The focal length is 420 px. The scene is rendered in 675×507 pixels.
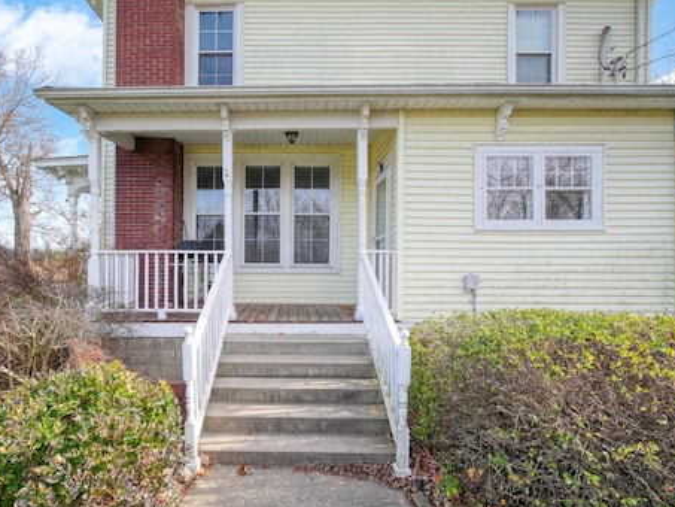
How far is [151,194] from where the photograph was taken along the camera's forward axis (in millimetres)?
6640

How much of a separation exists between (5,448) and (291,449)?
220cm

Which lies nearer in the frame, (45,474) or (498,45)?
(45,474)

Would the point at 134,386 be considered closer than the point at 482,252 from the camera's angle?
Yes

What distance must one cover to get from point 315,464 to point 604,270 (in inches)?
206

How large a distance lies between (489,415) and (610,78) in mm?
7705

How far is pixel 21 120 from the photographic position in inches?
613

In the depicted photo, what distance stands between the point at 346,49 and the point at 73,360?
6673mm

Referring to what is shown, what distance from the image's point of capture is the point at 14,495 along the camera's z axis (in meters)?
1.92

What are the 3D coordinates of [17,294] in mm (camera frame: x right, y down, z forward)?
(-3843, 491, 4655)

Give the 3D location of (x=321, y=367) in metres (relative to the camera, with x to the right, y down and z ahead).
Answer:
(-0.20, 1.27, 4.64)

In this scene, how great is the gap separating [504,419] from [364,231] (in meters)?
3.61

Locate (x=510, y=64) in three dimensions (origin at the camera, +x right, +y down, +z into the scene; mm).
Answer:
(3015, -3336, 8048)

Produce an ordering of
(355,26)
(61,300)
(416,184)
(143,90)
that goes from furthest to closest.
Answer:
(355,26) > (416,184) > (143,90) > (61,300)

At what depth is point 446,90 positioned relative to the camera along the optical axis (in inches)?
227

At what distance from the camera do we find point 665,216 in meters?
6.63

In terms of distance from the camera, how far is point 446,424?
3.22 m

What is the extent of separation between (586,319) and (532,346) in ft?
3.40

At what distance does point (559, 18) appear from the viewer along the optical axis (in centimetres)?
818

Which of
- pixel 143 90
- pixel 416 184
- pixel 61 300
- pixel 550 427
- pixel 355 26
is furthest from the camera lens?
pixel 355 26

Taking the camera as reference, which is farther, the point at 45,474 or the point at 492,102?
the point at 492,102

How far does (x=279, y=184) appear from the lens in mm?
7535

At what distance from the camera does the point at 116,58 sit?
22.4 feet
